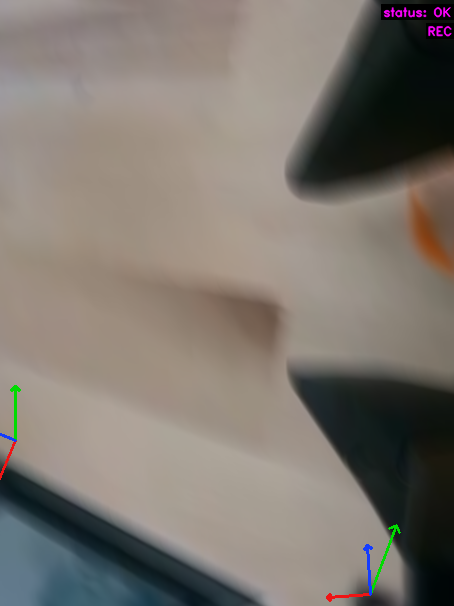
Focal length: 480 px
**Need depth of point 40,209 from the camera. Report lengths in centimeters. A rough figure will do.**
20 centimeters

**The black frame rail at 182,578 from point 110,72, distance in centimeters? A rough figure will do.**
18 centimeters

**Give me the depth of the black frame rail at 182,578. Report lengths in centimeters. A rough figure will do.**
16 centimeters

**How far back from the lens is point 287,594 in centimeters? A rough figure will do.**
14 centimeters

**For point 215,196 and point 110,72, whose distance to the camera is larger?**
Point 110,72

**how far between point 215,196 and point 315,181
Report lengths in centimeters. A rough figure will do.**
6 centimeters

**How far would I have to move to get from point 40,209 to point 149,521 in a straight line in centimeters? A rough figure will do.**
13 centimeters

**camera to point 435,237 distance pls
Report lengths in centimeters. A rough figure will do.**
12 centimeters

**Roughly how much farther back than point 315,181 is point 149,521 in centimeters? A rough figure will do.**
7 centimeters

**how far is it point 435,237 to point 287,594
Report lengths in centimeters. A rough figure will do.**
11 centimeters

